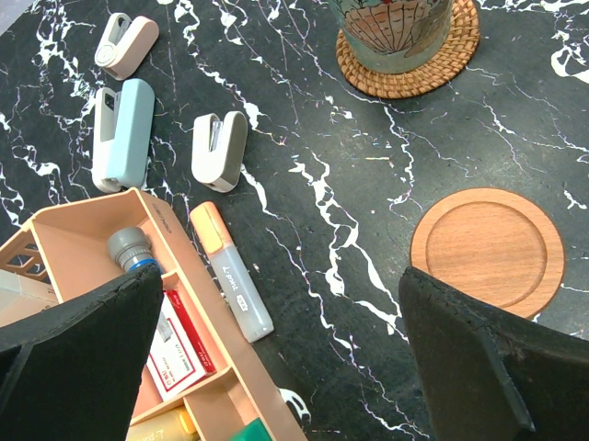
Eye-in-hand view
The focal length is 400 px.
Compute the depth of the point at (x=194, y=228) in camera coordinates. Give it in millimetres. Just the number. 335
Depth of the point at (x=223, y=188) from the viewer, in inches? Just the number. 12.8
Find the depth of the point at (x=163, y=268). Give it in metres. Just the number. 0.325
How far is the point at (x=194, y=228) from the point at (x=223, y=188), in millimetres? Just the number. 43
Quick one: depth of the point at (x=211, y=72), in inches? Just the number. 14.6
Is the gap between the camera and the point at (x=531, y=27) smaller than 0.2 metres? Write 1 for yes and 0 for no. 0
